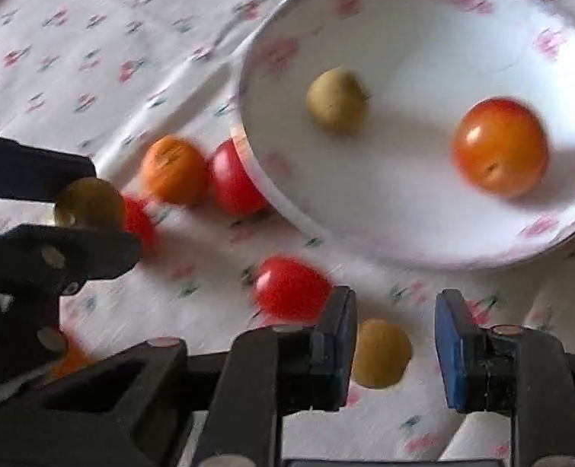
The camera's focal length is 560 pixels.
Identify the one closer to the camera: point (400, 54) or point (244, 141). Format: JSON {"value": "point (244, 141)"}
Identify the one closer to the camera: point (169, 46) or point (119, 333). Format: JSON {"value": "point (119, 333)"}
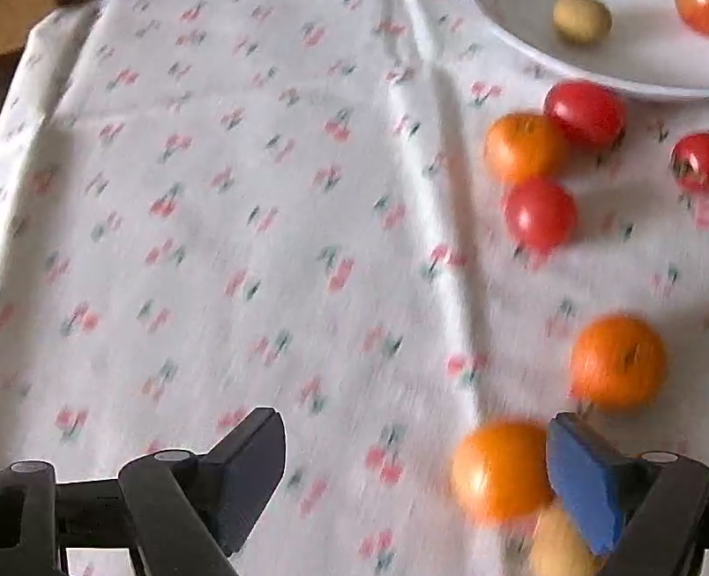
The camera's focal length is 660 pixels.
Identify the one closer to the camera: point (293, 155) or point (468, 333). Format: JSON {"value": "point (468, 333)"}
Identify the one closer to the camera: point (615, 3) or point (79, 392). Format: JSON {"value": "point (79, 392)"}
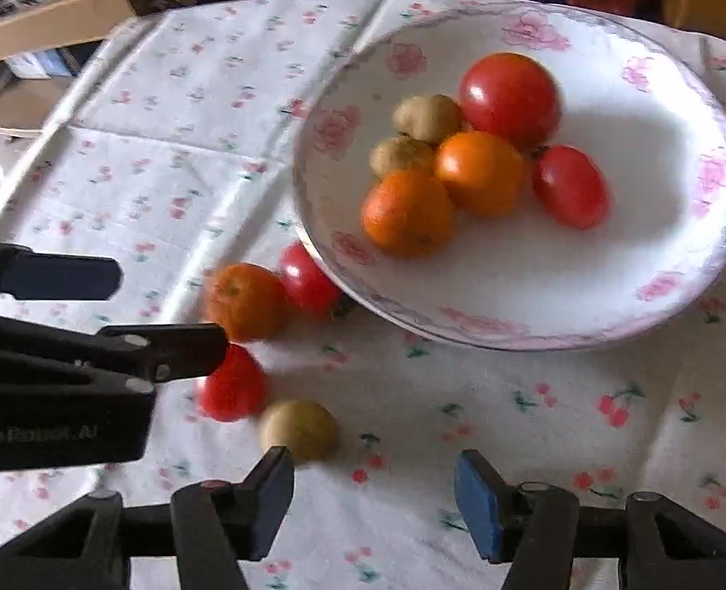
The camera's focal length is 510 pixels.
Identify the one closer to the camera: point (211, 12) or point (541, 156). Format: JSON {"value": "point (541, 156)"}
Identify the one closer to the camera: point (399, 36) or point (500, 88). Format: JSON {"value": "point (500, 88)"}
